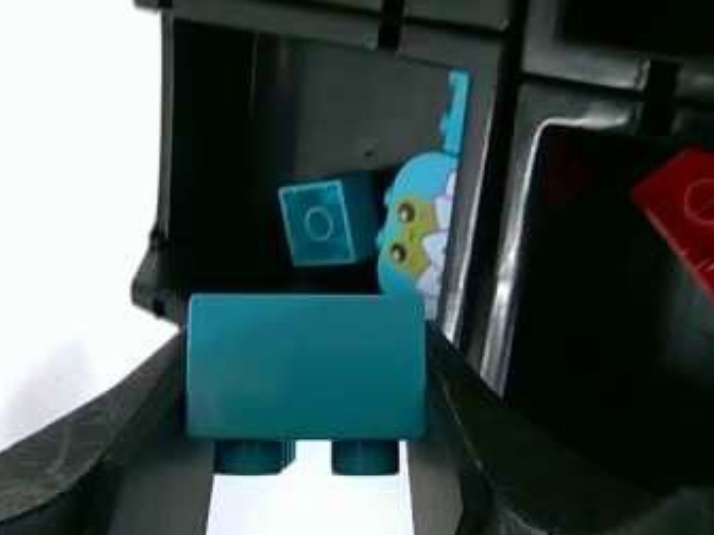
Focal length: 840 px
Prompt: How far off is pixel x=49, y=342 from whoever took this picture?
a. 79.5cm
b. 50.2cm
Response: b. 50.2cm

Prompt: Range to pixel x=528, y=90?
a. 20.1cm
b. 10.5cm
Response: a. 20.1cm

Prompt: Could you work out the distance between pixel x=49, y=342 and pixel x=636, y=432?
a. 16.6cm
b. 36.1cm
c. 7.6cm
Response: b. 36.1cm

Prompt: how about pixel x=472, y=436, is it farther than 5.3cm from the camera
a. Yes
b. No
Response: a. Yes

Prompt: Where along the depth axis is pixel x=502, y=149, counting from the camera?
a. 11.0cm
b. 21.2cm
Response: b. 21.2cm

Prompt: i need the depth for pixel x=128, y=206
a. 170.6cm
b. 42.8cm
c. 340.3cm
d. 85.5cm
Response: b. 42.8cm

